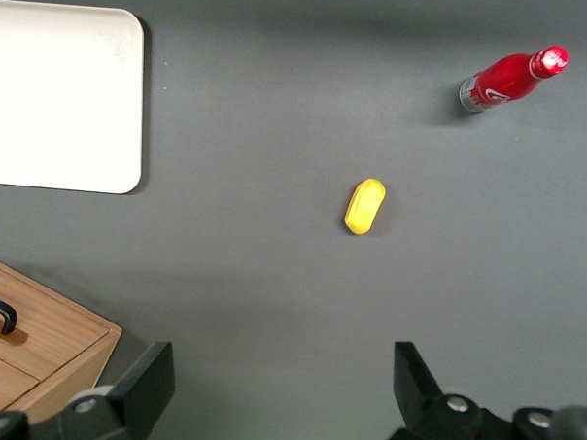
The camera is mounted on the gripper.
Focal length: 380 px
1. Determine whether the point at 116,21 is positioned at a distance of less than 1000 millimeters from the camera. Write 1 for yes and 0 for no.
1
2. How much distance separates the camera from the point at 378,145? Answer in a sentence.
The point at 378,145 is at a depth of 548 millimeters.
3. What's the depth to the point at 483,228? Answer in a sentence.
Seen from the camera, the point at 483,228 lies at a depth of 559 millimeters.
